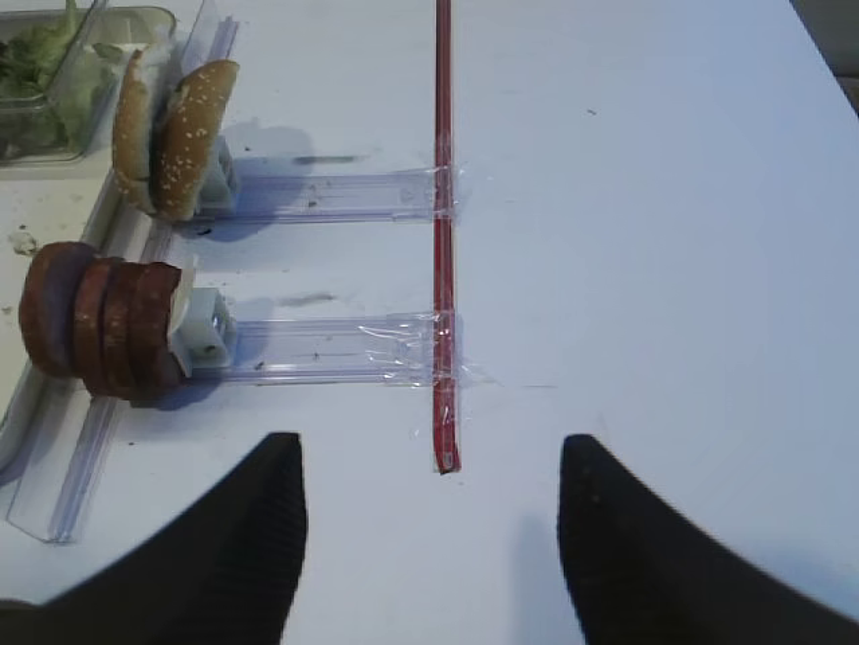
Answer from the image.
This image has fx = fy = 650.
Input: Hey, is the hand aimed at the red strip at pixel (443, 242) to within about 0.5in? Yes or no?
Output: no
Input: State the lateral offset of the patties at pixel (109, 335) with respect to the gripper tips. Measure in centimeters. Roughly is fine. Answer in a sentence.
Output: The off-center distance of the patties at pixel (109, 335) from the gripper centerline is 13cm to the left.
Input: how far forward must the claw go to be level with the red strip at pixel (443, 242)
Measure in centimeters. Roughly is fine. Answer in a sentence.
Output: Along the gripper's pointing direction, the red strip at pixel (443, 242) lies ahead of the fingertips by 26cm.
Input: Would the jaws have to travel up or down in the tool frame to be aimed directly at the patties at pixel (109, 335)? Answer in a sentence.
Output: In the gripper's own frame, pointing straight at the patties at pixel (109, 335) requires the gripper to move down.
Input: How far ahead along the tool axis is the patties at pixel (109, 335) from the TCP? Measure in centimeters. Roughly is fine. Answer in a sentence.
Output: The axial distance from the jaws to the patties at pixel (109, 335) is 15cm.
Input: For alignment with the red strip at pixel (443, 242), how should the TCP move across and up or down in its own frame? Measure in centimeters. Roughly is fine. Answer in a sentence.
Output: In the gripper frame, pointing the fingers straight at the red strip at pixel (443, 242) calls for a shift of 1cm to the right and 3cm down.
